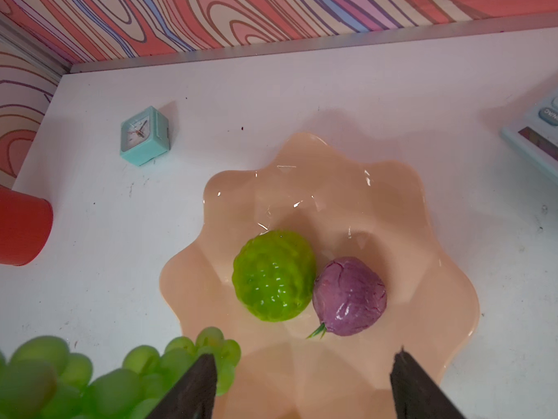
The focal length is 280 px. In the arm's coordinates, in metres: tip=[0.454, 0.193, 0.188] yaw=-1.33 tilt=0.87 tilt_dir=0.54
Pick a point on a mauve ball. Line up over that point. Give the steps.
Mauve ball: pixel (350, 298)
Going straight down, the gripper lands at: (362, 338)
Gap right in the picture ≈ 0.000 m
Gap up in the picture ≈ 0.028 m
Picture right, in the arm's axes = (cos(yaw), sin(yaw)) = (cos(-1.33), sin(-1.33)) = (0.238, -0.971)
Picture up, in the arm's axes = (-sin(yaw), cos(yaw)) = (0.971, 0.238)
Move = gap right * picture right + gap up * picture up = 0.000 * (0.238, -0.971) + 0.028 * (0.971, 0.238) = (0.027, 0.007) m
Goal = tip + move = (0.454, 0.193) + (0.027, 0.007) = (0.481, 0.200) m
Distance to move = sqrt(0.027^2 + 0.007^2) = 0.028 m
Already lined up (within 0.02 m)? 0.028 >= 0.02, so no
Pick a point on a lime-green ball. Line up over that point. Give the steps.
Lime-green ball: pixel (274, 274)
Going straight down, the gripper lands at: (362, 338)
Gap right in the picture ≈ -0.058 m
Gap up in the picture ≈ 0.046 m
Picture right, in the arm's axes = (cos(yaw), sin(yaw)) = (cos(-1.33), sin(-1.33)) = (0.238, -0.971)
Picture up, in the arm's axes = (-sin(yaw), cos(yaw)) = (0.971, 0.238)
Move = gap right * picture right + gap up * picture up = -0.058 * (0.238, -0.971) + 0.046 * (0.971, 0.238) = (0.031, 0.067) m
Goal = tip + move = (0.454, 0.193) + (0.031, 0.067) = (0.485, 0.260) m
Distance to move = sqrt(0.031^2 + 0.067^2) = 0.074 m
Already lined up (within 0.02 m)? 0.074 >= 0.02, so no
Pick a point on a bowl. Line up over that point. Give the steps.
Bowl: pixel (307, 404)
Going straight down, the gripper lands at: (362, 338)
Gap right in the picture ≈ -0.047 m
Gap up in the picture ≈ -0.046 m
Picture right, in the arm's axes = (cos(yaw), sin(yaw)) = (cos(-1.33), sin(-1.33)) = (0.238, -0.971)
Picture up, in the arm's axes = (-sin(yaw), cos(yaw)) = (0.971, 0.238)
Move = gap right * picture right + gap up * picture up = -0.047 * (0.238, -0.971) + (-0.046) * (0.971, 0.238) = (-0.056, 0.035) m
Goal = tip + move = (0.454, 0.193) + (-0.056, 0.035) = (0.398, 0.228) m
Distance to move = sqrt((-0.056)^2 + 0.035^2) = 0.066 m
Already lined up (within 0.02 m)? 0.066 >= 0.02, so no
